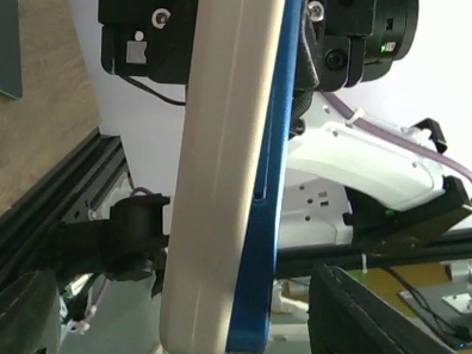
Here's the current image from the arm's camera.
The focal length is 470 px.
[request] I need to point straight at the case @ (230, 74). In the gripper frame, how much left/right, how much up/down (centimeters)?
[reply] The gripper should go 0.8 cm to the right and 4.4 cm up.
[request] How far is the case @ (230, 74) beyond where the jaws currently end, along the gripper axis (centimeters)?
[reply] The case @ (230, 74): 0.9 cm.
